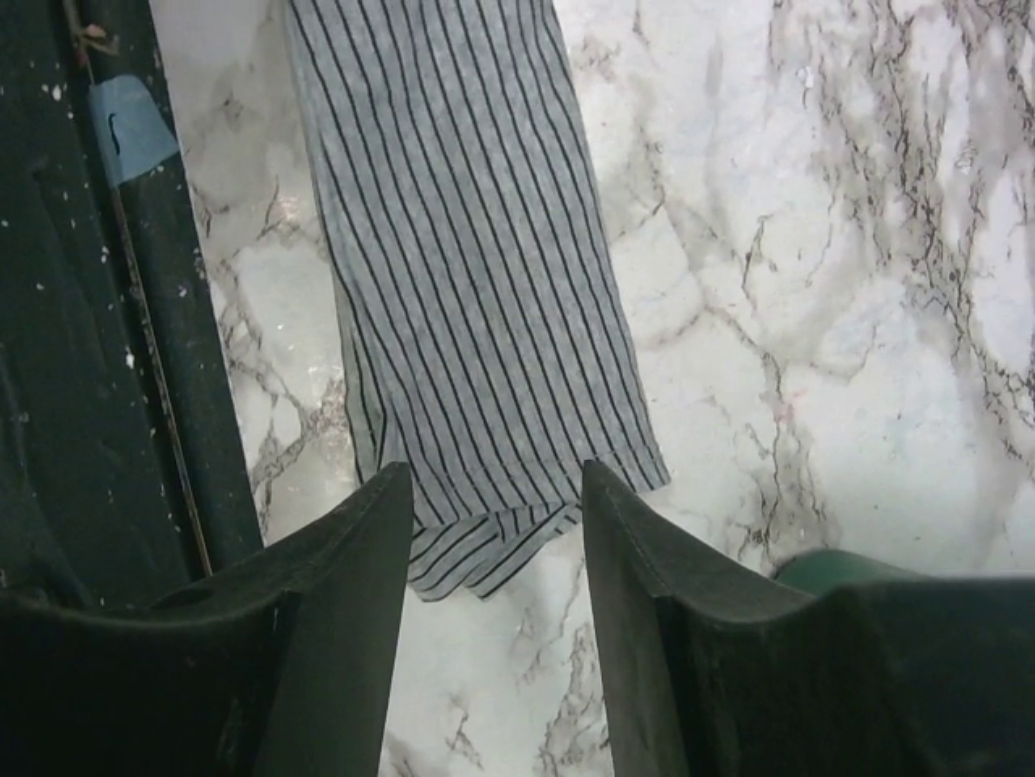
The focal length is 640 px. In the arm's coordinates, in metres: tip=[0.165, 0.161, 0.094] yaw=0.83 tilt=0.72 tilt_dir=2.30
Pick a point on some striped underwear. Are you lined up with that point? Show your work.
Striped underwear: pixel (494, 379)
Where the gripper would land if lowered vertically: (485, 411)
Gap right in the picture ≈ 0.003 m
Gap up in the picture ≈ 0.011 m
Picture right, in the arm's axes = (cos(yaw), sin(yaw)) = (cos(0.83), sin(0.83)) = (0.675, 0.738)
Picture up, in the arm's axes = (-sin(yaw), cos(yaw)) = (-0.738, 0.675)
Move = gap right × picture right + gap up × picture up = 0.003 × (0.675, 0.738) + 0.011 × (-0.738, 0.675) = (-0.006, 0.010) m
New position = tip + move = (0.165, 0.161) + (-0.006, 0.010) = (0.159, 0.171) m
Distance to move = √((-0.006)² + 0.010²) = 0.012 m
Lined up (within 0.02 m)? 0.012 < 0.02, so yes
